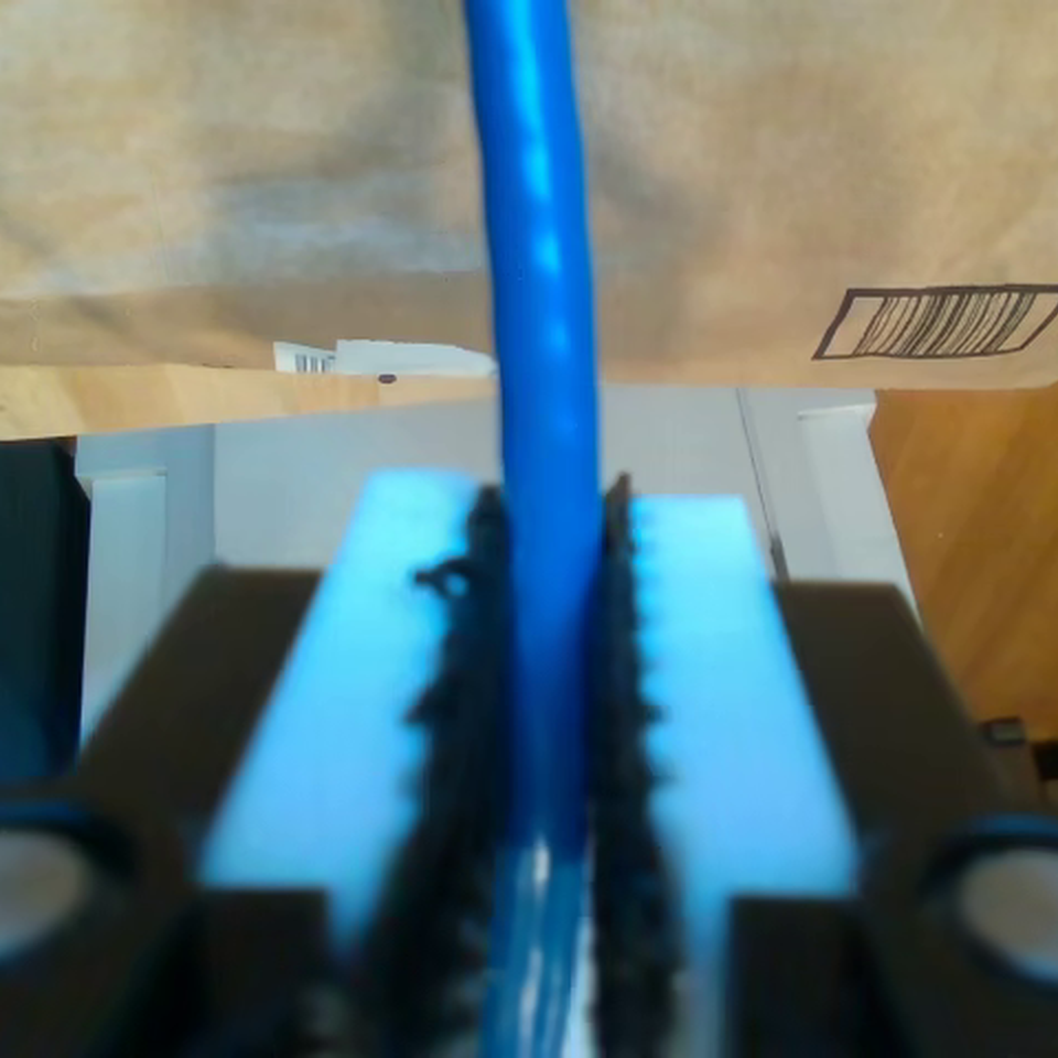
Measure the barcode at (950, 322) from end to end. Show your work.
True span ≈ 6.9 cm
Endpoints: (831, 326), (1051, 319)
Span in the image = √((1051 - 831)² + (326 - 319)²) = 220 px
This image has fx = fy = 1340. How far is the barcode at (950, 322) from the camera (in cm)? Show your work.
Depth = focal length · true span / span in the image = 1340 · 6.9 / 220 = 42.0 cm
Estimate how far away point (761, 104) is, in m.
0.355
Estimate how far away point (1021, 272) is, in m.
0.399
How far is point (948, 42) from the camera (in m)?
0.350
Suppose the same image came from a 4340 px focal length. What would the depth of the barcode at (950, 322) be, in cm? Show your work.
Depth = focal length · true span / span in the image = 4340 · 6.9 / 220 = 136.1 cm
